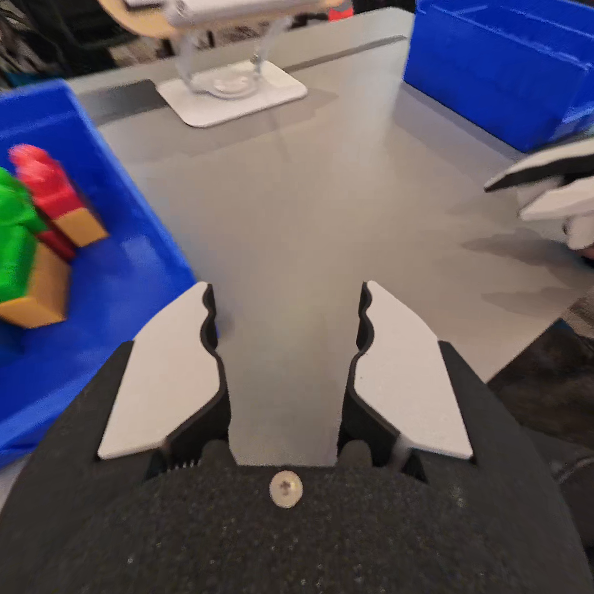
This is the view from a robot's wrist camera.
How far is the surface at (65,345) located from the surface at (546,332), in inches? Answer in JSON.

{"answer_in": 21.7}

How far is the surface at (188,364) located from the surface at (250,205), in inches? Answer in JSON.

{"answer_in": 11.3}

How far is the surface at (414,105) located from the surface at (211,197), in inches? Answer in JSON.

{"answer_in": 15.3}

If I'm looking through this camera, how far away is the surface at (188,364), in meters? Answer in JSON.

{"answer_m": 0.078}

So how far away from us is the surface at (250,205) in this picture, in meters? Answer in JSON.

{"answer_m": 0.333}

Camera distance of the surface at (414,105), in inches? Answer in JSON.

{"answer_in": 18.5}

